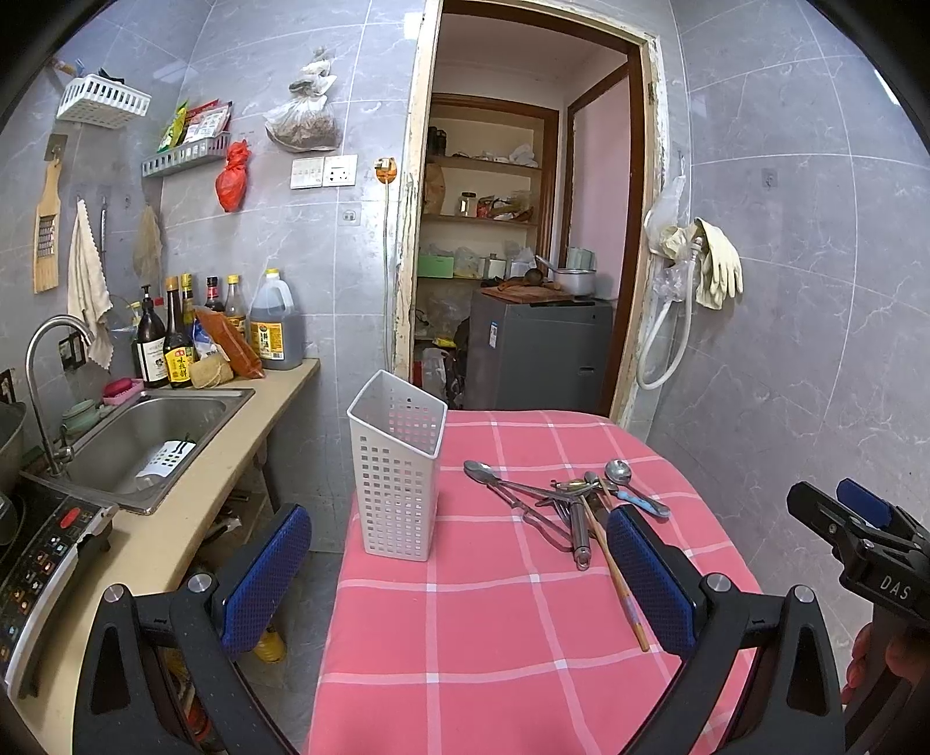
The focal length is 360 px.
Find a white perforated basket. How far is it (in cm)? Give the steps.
Position in the image: (399, 423)
Edge pixels: (381, 555), (400, 379)
Apparent span = √((400 − 381)² + (555 − 379)²) = 177 px
Actual span ≈ 19.2 cm
Depth = focal length × actual span ÷ apparent span = 360 × 19.2 ÷ 177 = 39.1 cm
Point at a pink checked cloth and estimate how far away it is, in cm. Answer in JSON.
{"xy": [492, 646], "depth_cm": 25.3}
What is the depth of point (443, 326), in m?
2.20
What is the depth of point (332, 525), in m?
1.15
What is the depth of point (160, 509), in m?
0.33
